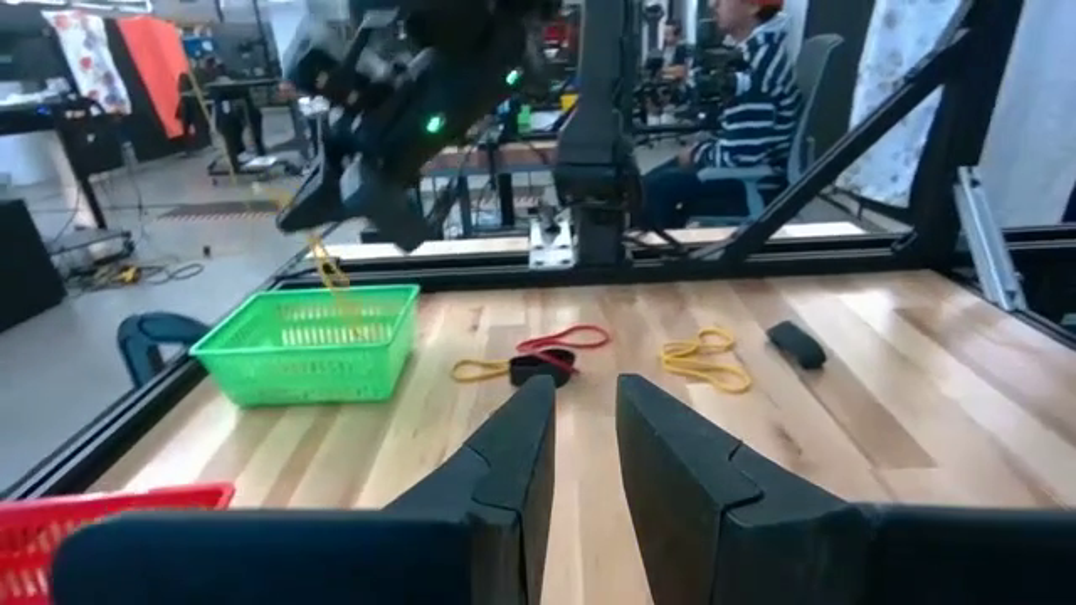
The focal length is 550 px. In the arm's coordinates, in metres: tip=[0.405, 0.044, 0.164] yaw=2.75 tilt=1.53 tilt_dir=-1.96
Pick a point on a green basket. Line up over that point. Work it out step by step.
Green basket: at (290, 353)
Spot straight below the gripper: below the image
Error right in the image ≈ -0.203 m
Error up in the image ≈ 0.258 m
Image right, in the arm's axes = (cos(yaw), sin(yaw)) = (cos(2.75), sin(2.75)) = (-0.924, 0.382)
Image up, in the arm's axes = (-sin(yaw), cos(yaw)) = (-0.382, -0.924)
Move = error right × image right + error up × image up = -0.203 × (-0.924, 0.382) + 0.258 × (-0.382, -0.924) = (0.089, -0.316) m
Target = tip + move = (0.405, 0.044) + (0.089, -0.316) = (0.494, -0.272) m
Length of the move = √(0.089² + (-0.316)²) = 0.328 m
Lined up before moving (within 0.02 m)? 0.328 ≥ 0.02, so no
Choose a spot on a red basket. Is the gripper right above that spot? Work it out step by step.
Red basket: at (39, 521)
Spot straight below the gripper: below the image
Error right in the image ≈ -0.261 m
Error up in the image ≈ 0.106 m
Image right, in the arm's axes = (cos(yaw), sin(yaw)) = (cos(2.75), sin(2.75)) = (-0.924, 0.382)
Image up, in the arm's axes = (-sin(yaw), cos(yaw)) = (-0.382, -0.924)
Move = error right × image right + error up × image up = -0.261 × (-0.924, 0.382) + 0.106 × (-0.382, -0.924) = (0.201, -0.198) m
Target = tip + move = (0.405, 0.044) + (0.201, -0.198) = (0.606, -0.154) m
Length of the move = √(0.201² + (-0.198)²) = 0.282 m
Lined up (within 0.02 m)? 0.282 ≥ 0.02, so no
